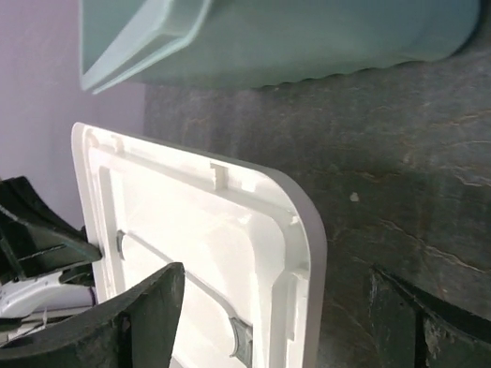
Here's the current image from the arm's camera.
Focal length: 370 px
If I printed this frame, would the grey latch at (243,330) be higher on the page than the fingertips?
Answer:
No.
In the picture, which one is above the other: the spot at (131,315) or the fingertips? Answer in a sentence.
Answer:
In the picture, the fingertips are above the spot at (131,315).
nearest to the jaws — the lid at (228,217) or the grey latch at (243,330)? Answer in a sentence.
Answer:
Weighing the lid at (228,217) against the grey latch at (243,330), the one closer to the hand is the lid.
